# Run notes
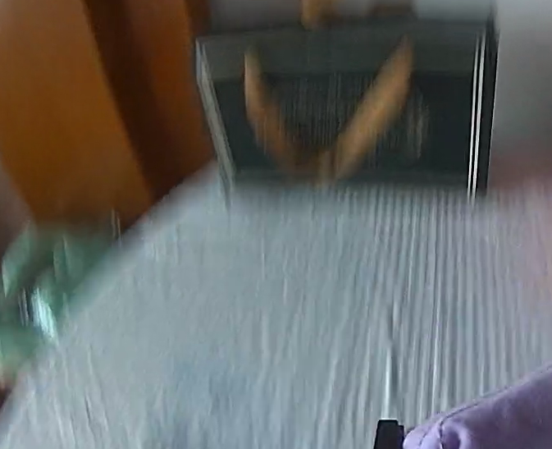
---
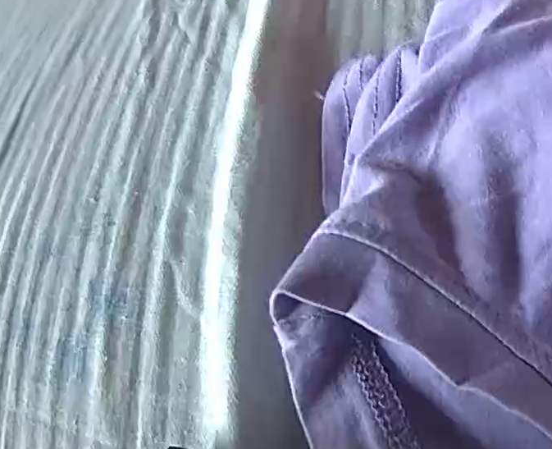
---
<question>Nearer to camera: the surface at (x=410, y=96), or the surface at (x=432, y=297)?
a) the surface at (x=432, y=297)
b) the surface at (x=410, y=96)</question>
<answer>a</answer>
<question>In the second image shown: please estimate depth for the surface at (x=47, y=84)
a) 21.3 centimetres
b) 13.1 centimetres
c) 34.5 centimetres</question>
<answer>a</answer>
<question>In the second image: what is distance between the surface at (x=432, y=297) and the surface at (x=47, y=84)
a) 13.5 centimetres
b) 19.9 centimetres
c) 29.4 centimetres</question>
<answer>b</answer>
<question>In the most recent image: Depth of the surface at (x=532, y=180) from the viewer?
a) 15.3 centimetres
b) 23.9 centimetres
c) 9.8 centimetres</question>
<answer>c</answer>
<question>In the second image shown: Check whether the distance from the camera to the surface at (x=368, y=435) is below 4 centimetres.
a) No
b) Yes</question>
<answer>a</answer>
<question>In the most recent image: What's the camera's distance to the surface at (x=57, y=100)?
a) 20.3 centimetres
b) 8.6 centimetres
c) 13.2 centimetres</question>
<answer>a</answer>
